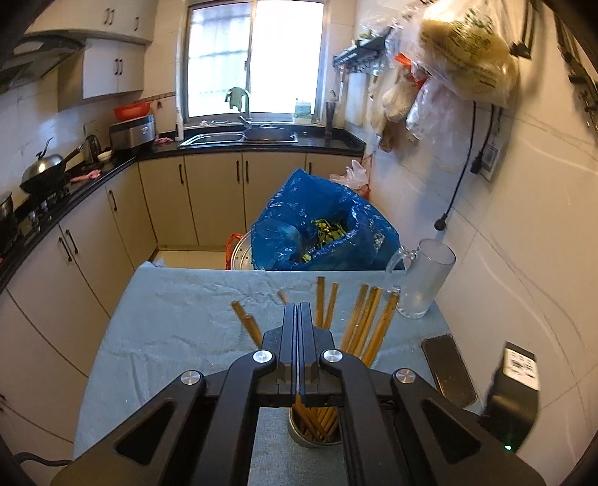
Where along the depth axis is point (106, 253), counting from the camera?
It's about 94.5 cm away.
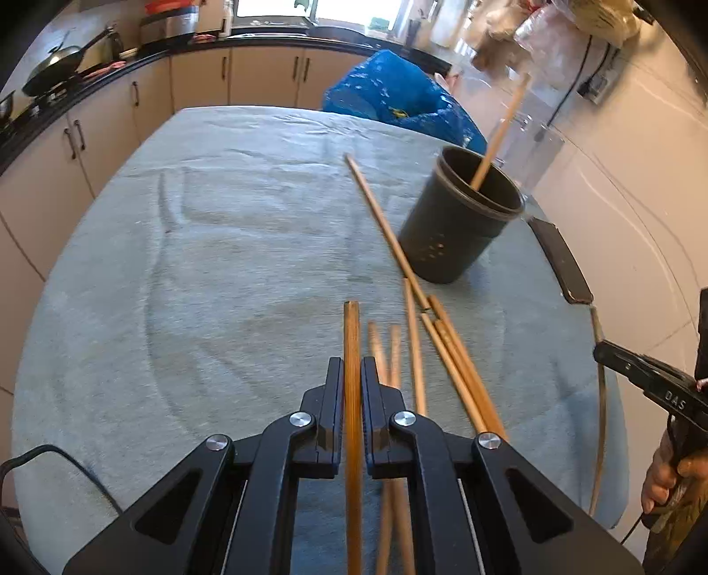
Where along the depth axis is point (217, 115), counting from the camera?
It's about 34.2 cm away.
